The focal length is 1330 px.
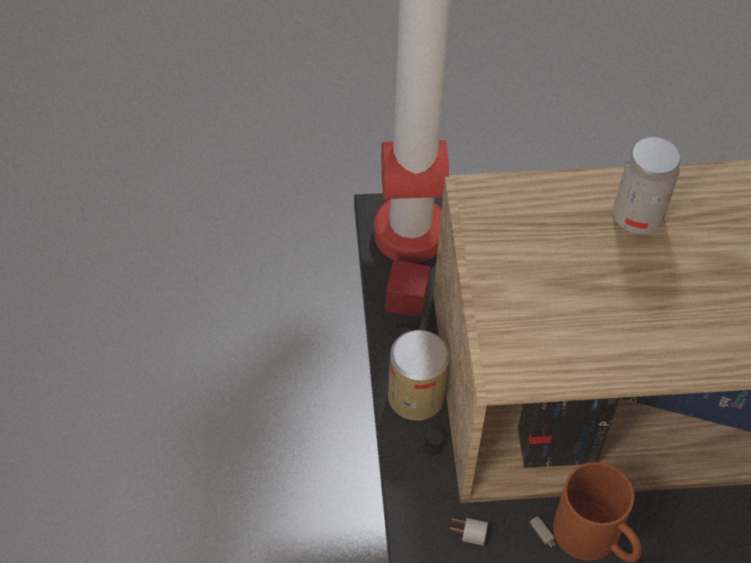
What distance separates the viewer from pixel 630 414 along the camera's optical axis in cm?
172.3

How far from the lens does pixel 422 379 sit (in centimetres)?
163.5

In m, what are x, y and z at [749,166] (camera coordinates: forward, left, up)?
(1.652, -0.466, 0.143)

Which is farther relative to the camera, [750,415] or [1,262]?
[1,262]

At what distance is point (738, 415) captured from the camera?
66.48 inches

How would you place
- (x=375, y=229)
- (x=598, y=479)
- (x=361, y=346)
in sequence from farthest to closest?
(x=361, y=346) > (x=375, y=229) > (x=598, y=479)

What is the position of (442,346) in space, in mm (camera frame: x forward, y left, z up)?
(1659, -84, -82)

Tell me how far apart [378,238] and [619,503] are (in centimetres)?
50.7

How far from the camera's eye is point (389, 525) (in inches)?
64.48

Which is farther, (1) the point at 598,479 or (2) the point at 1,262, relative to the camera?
(2) the point at 1,262

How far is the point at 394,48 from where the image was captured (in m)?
2.963

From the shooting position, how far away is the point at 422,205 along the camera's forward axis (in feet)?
5.887

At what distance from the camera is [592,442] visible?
1.630 metres

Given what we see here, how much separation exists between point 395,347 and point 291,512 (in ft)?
2.446

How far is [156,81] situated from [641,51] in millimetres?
1079

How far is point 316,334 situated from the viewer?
2521mm

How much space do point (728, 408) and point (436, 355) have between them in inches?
14.93
